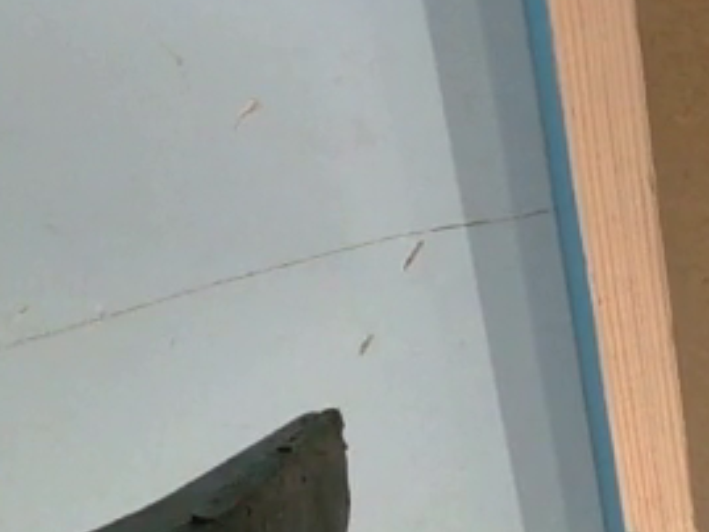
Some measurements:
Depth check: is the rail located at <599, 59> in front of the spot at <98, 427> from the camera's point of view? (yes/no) yes
